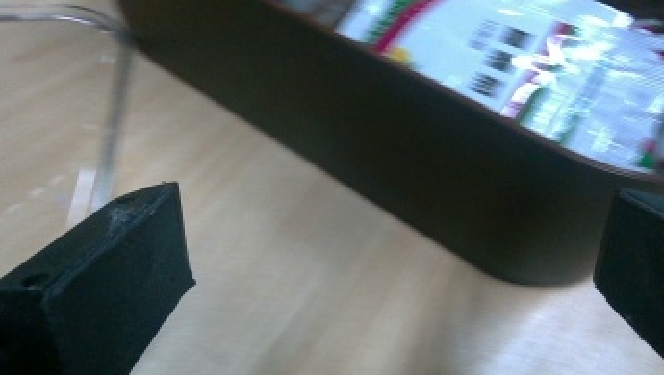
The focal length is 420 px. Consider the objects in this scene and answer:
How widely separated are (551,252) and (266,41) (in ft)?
0.36

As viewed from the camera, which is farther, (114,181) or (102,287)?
(114,181)

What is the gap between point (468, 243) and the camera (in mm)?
135

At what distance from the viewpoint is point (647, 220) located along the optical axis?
69 mm

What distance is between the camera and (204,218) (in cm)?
15.0

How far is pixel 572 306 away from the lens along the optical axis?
13.5 cm

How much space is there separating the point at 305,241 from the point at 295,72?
0.06m

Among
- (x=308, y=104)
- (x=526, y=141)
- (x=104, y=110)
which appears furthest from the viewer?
(x=104, y=110)

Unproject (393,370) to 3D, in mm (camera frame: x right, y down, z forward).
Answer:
(18, 54, 123)

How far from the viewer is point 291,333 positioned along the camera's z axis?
0.420 ft

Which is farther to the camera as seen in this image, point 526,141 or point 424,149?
point 424,149

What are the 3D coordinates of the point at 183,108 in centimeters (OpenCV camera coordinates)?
(-6.3, -3.4, 17.9)

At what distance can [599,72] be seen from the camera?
0.13 m

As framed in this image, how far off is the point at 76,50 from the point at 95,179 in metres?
0.08

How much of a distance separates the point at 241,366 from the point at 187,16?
120mm

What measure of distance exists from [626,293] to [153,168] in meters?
0.15

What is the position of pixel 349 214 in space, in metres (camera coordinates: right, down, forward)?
(0.007, 0.010, 0.152)

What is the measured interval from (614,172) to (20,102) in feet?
0.70

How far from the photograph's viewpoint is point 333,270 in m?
0.14

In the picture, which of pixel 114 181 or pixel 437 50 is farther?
pixel 114 181

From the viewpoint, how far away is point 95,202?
152 mm

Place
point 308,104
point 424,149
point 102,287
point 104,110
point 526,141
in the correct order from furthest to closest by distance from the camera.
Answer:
point 104,110 > point 308,104 > point 424,149 > point 526,141 > point 102,287

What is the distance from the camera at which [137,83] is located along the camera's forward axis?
18.8cm
